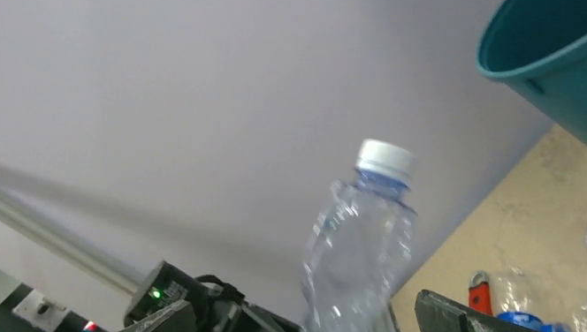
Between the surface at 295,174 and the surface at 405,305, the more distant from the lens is the surface at 295,174.
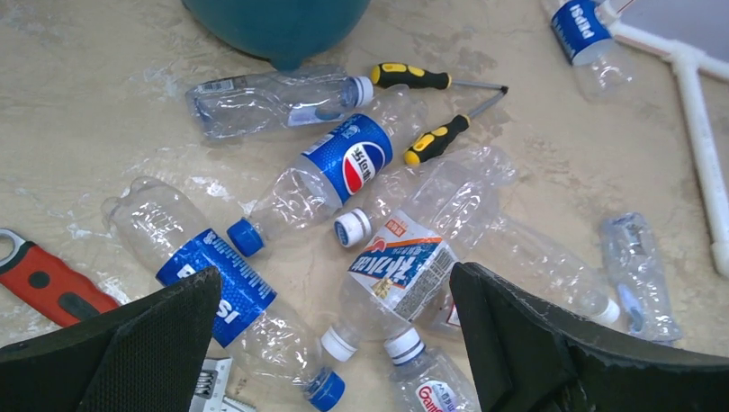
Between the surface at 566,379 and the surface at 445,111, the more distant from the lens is the surface at 445,111.
